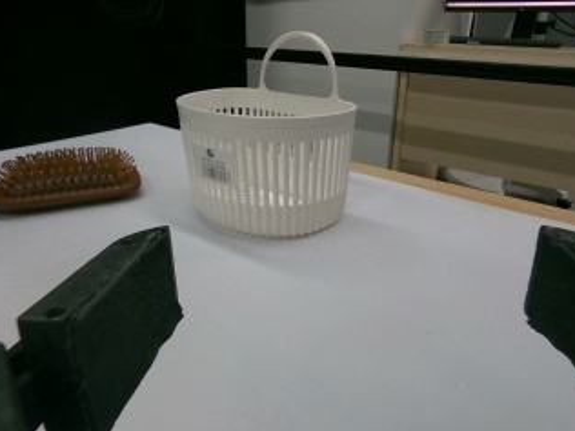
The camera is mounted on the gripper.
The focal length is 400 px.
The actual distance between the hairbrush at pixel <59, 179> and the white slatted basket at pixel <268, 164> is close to 22.8 centimeters.
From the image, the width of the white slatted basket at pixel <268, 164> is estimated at 13.8 centimeters.
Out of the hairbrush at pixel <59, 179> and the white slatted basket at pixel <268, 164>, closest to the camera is the white slatted basket.
